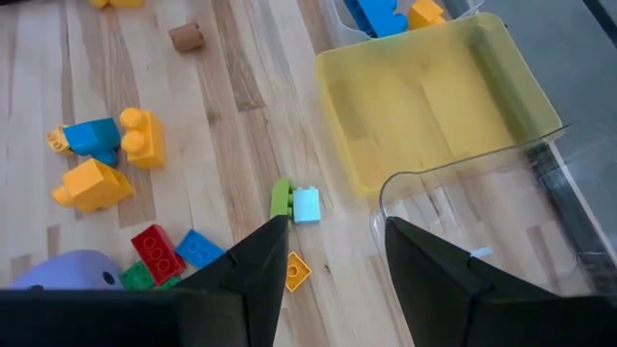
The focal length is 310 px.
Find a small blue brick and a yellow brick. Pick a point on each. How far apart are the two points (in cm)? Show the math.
Small blue brick: at (198, 250), depth ≈ 36.9 cm
Yellow brick: at (142, 139), depth ≈ 37.1 cm
Offset across the image ≈ 14.8 cm
Depth offset = 37.1 − 36.9 = 0.2 cm
Distance = √(offset across the image² + depth offset²) = √(14.8² + 0.2²) = 14.8 cm
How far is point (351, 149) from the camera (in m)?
0.42
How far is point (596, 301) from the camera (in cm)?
3.6
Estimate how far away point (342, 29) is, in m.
0.39
